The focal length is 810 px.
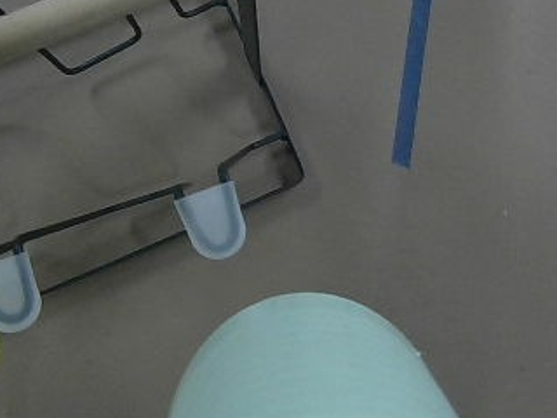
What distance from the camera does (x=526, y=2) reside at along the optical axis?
0.438 metres

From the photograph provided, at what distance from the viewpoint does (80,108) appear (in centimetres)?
42.7

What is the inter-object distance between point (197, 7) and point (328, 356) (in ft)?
1.022

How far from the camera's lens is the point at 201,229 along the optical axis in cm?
27.3

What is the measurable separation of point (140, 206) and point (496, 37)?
8.36 inches

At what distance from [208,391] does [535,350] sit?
0.311 meters

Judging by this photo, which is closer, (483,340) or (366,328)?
(366,328)

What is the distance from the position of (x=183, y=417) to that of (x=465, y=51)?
32.8 cm

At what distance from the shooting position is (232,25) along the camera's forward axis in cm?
43.2

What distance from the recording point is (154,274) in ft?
1.393

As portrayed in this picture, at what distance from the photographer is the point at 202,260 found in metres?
0.426

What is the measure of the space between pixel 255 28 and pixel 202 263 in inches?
5.34

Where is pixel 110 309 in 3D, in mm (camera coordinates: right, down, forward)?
(-87, 52, 423)

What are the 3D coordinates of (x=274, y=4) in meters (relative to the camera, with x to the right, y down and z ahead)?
(-0.002, -0.111, 0.434)

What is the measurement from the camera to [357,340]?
163mm

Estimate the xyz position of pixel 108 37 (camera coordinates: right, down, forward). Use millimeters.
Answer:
(-91, -92, 429)

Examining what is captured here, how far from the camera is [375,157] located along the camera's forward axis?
431mm

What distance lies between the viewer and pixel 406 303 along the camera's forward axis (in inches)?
16.83

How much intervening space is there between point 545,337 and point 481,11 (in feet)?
0.578

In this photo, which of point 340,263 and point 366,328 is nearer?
point 366,328

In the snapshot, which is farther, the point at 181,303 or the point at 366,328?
the point at 181,303
